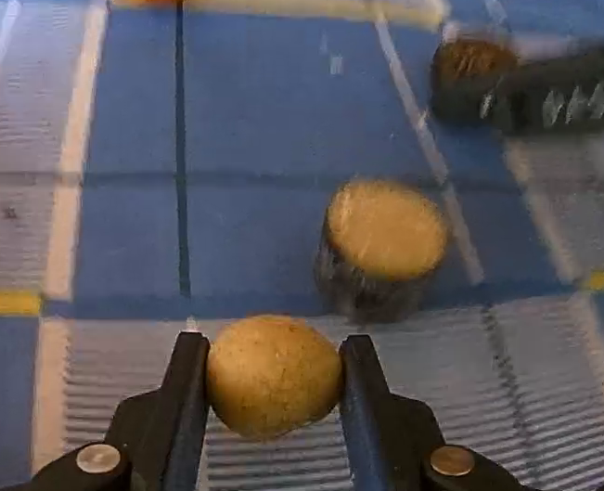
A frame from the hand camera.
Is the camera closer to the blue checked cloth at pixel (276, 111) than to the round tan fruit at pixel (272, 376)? nope
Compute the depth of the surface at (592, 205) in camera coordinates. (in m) ~0.218 metres
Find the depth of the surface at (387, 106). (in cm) ~22.7 centimetres
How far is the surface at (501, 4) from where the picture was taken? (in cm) ~29.6 centimetres
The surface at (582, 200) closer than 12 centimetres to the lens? nope
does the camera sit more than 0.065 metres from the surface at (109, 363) yep
